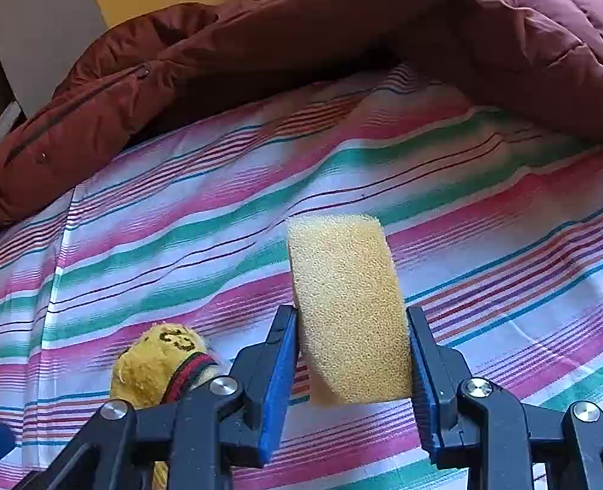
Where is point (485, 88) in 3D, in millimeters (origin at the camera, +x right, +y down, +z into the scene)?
(121, -105, 209)

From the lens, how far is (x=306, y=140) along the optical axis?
253mm

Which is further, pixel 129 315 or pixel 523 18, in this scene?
pixel 129 315

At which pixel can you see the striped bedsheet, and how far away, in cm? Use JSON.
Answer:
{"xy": [501, 231], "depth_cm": 18.2}

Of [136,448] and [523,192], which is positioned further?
[523,192]

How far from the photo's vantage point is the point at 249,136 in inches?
10.79

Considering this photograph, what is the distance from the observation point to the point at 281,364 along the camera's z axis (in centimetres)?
9.5

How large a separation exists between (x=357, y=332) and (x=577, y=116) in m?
0.186

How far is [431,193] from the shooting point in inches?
8.12

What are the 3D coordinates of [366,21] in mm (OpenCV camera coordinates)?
(40, -148, 211)

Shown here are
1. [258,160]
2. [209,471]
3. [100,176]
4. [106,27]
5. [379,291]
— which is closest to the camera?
[209,471]

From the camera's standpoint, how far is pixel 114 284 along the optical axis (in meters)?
0.236

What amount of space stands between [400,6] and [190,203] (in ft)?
0.638

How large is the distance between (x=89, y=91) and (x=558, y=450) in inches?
15.53

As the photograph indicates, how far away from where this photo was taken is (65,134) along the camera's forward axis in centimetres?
27.6

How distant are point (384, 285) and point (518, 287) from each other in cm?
9.8

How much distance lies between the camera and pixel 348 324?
0.110 metres

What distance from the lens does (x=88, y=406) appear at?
19.1cm
